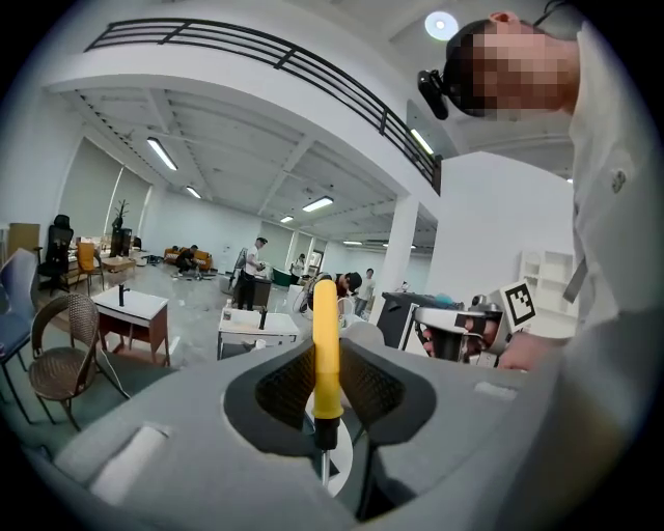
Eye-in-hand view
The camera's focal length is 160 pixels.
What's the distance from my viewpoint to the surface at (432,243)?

430 centimeters

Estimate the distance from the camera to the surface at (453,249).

217 centimeters

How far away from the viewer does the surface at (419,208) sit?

230 centimeters

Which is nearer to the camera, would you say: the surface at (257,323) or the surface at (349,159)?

the surface at (257,323)

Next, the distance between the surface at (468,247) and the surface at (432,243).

256 centimeters

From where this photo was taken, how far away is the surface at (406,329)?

121 centimeters

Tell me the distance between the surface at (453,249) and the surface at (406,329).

186 centimeters

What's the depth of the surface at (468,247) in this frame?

197 centimeters

